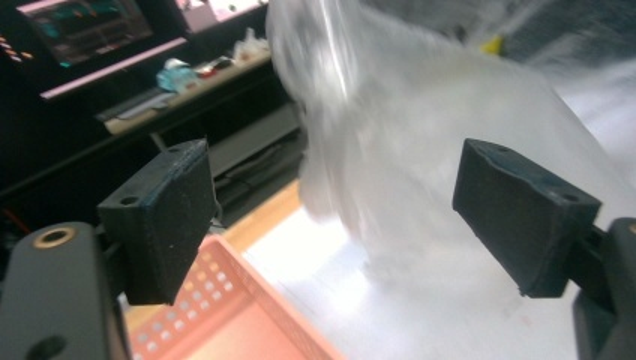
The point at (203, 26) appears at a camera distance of one hundred forty-five centimetres.
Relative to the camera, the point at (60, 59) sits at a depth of one hundred twenty centimetres.
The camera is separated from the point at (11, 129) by one hundred forty centimetres.
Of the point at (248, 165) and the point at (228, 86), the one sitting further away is the point at (248, 165).
